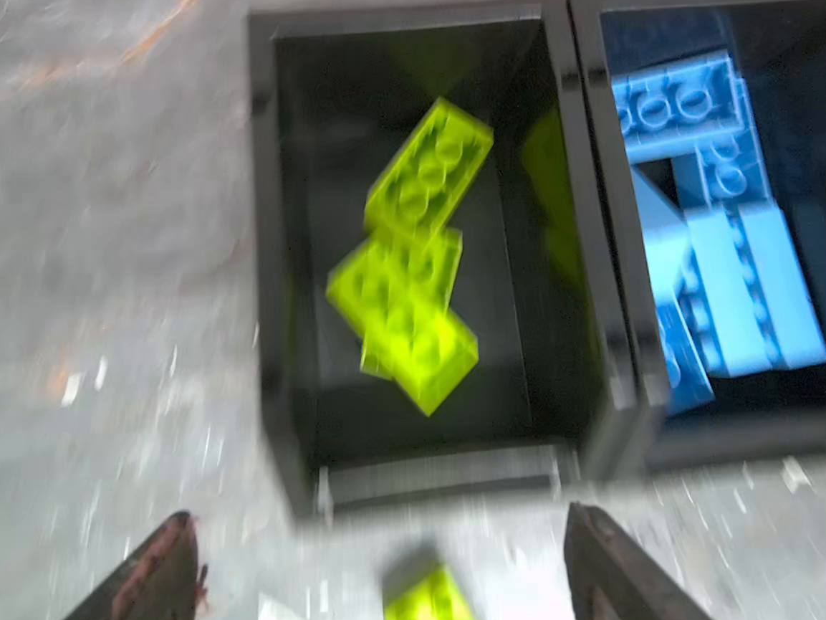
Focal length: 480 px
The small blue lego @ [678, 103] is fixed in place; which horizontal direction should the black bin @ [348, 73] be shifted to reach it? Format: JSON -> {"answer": "right"}
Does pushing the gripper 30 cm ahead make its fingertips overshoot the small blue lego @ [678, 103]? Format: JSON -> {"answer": true}
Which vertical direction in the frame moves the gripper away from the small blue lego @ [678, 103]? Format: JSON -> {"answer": "down"}
